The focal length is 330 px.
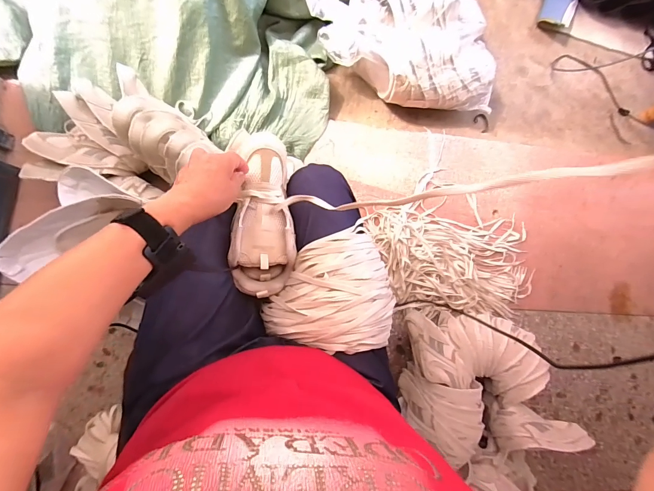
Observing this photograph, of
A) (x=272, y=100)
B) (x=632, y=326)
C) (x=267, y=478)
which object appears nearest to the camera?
(x=267, y=478)

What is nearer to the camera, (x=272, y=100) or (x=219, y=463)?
(x=219, y=463)

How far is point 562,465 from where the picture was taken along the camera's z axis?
3.170 ft

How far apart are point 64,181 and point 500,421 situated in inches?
40.89

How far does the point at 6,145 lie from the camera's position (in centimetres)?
78.5

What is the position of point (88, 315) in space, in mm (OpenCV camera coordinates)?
(-180, 53, 251)

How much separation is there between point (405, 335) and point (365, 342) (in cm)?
51.0

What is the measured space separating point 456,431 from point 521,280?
50.4 cm

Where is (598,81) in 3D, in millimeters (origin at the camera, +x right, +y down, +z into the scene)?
(919, -557, 1127)

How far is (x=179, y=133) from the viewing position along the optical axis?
668 millimetres

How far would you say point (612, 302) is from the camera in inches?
40.99

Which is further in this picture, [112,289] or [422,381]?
[422,381]

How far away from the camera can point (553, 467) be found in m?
0.96

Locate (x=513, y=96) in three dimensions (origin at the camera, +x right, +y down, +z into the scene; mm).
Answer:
(587, -472, 1050)

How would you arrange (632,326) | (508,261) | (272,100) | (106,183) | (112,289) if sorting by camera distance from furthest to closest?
(632,326), (508,261), (272,100), (106,183), (112,289)

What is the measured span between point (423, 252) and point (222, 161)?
64.0 centimetres

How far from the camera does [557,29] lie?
1.09 metres

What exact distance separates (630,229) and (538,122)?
45.6 centimetres

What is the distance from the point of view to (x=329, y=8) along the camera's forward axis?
806mm

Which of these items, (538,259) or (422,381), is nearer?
(422,381)

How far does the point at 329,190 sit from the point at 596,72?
124.2cm

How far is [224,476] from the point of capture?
0.535 ft

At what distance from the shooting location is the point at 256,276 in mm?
486
